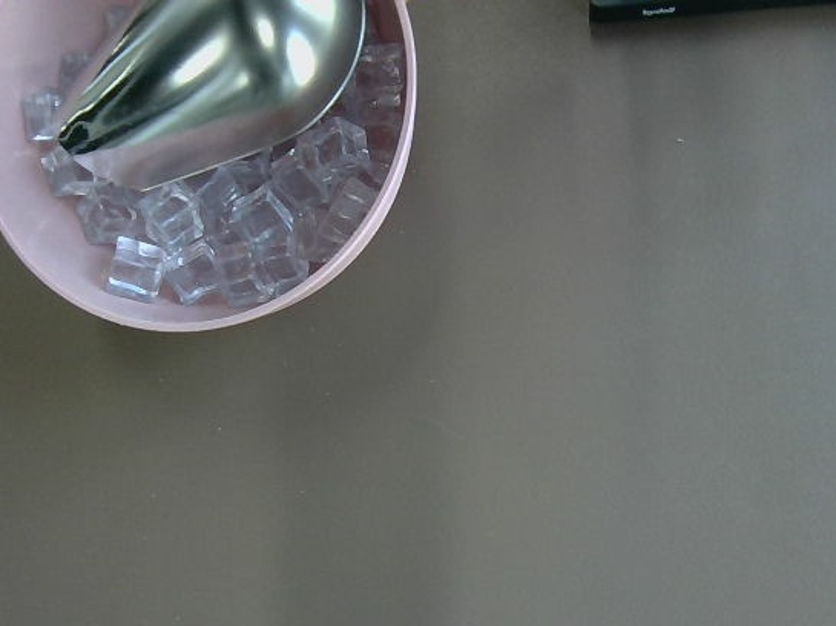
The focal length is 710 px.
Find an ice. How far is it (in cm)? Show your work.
Location: (134, 269)
Opposite edges: (130, 296), (143, 241)
Size in pixels = √((143 - 130)² + (296 - 241)²) = 57 px
Actual size ≈ 2.8 cm
Distance = focal length × actual size / size in pixels = 710 × 2.8 / 57 = 34.9 cm
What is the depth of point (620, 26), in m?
0.363
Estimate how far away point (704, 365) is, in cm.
35.6
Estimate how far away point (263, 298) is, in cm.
33.8
